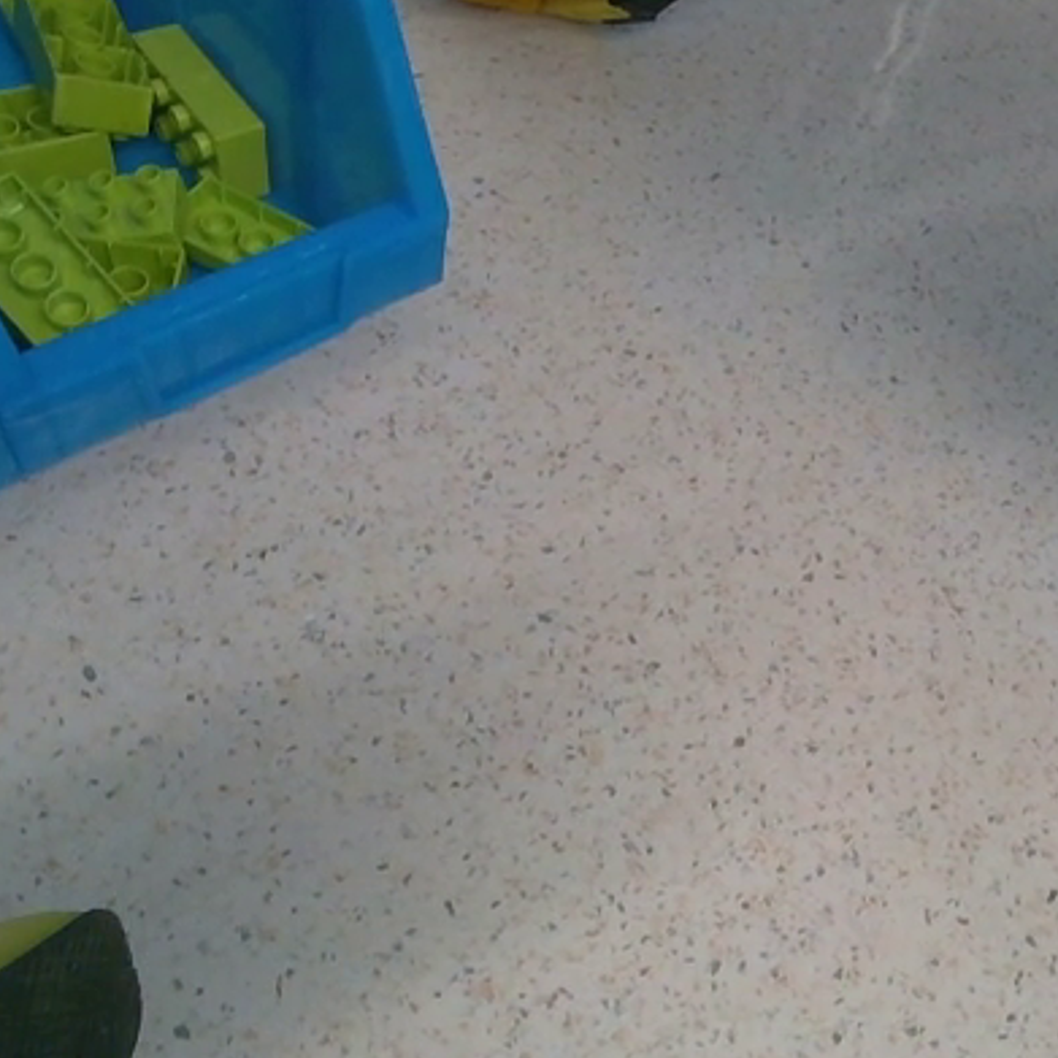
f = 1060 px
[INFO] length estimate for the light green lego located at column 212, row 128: 72 millimeters
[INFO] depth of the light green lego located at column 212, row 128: 375 millimeters
